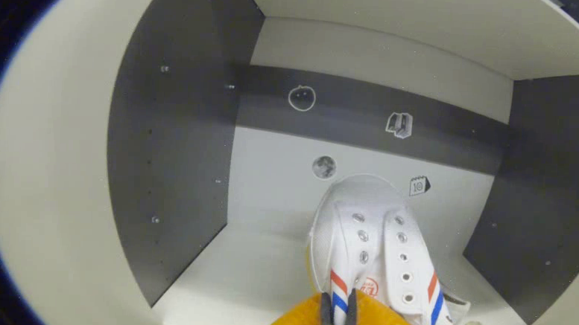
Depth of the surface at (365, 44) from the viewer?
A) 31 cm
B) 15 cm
A) 31 cm

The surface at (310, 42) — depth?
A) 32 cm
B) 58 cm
A) 32 cm

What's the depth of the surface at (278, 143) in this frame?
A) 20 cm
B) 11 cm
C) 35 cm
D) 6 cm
C) 35 cm

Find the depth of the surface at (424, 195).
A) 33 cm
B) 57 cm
A) 33 cm

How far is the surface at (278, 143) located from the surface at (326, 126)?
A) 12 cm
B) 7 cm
B) 7 cm

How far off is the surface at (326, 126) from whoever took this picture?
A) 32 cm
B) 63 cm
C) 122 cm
A) 32 cm

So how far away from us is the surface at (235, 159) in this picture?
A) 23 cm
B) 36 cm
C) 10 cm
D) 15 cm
B) 36 cm

